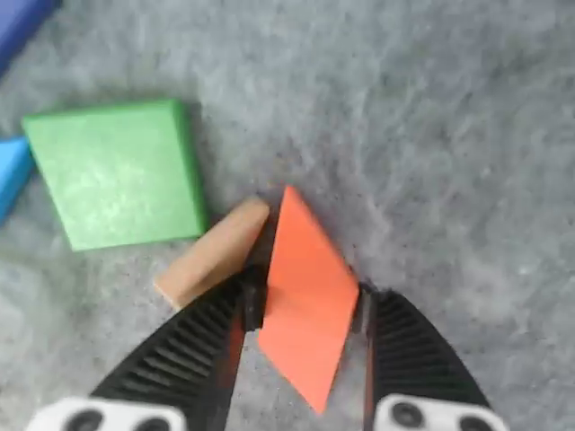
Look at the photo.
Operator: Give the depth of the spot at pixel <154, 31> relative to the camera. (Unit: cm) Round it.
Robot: 9 cm or so.
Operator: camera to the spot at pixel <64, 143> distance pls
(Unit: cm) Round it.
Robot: About 9 cm.
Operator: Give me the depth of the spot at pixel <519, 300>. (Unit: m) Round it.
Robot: Around 0.12 m.
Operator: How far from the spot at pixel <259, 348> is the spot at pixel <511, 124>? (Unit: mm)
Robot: About 93 mm.
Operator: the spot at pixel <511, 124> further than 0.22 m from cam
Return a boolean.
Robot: False
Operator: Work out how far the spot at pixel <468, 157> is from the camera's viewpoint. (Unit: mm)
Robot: The camera is 100 mm from the spot at pixel <468, 157>.
